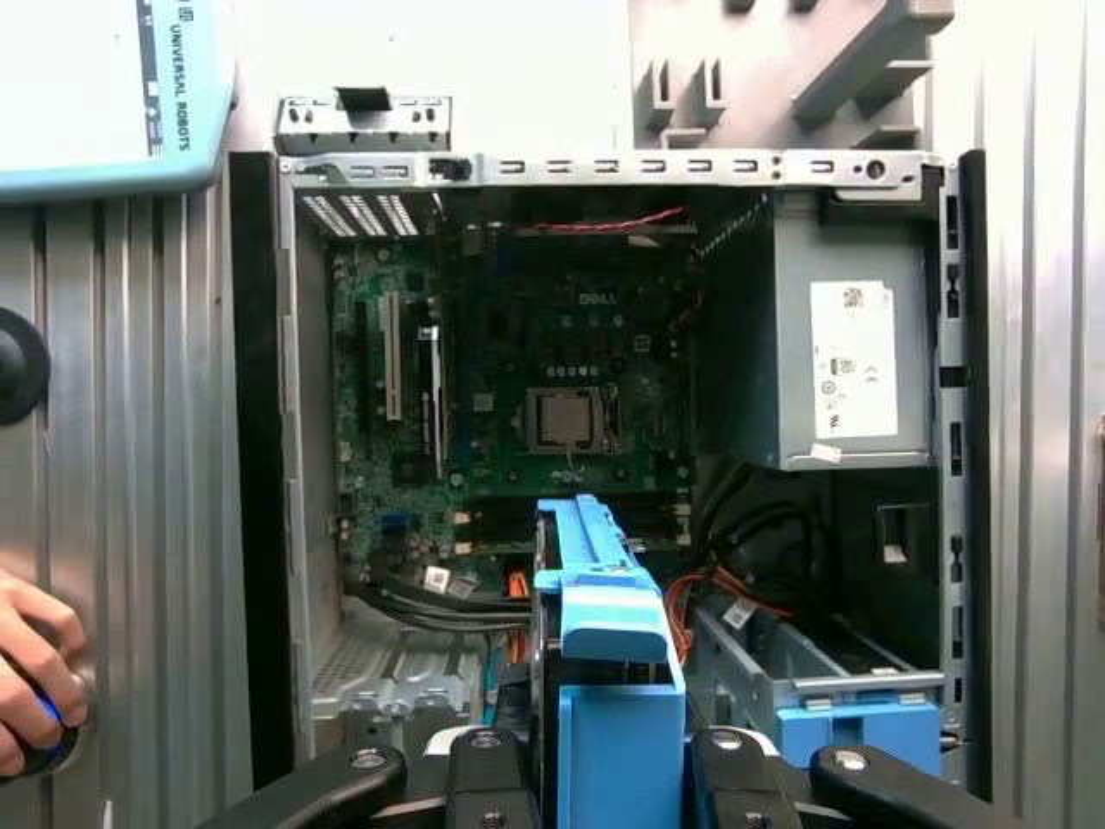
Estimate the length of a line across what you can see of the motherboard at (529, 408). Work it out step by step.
Actual span ≈ 24.4 cm
Opposite edges: (335, 408), (689, 408)
Apparent span = 689 - 335 = 354 px
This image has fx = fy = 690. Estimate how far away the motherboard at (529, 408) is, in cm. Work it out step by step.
Distance = focal length × actual span / apparent span = 690 × 24.4 / 354 = 47.6 cm
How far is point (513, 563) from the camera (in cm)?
45.8
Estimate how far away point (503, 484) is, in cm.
47.1
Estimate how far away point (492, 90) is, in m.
0.48
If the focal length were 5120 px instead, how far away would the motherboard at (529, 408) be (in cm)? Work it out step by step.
Distance = focal length × actual span / apparent span = 5120 × 24.4 / 354 = 352.9 cm
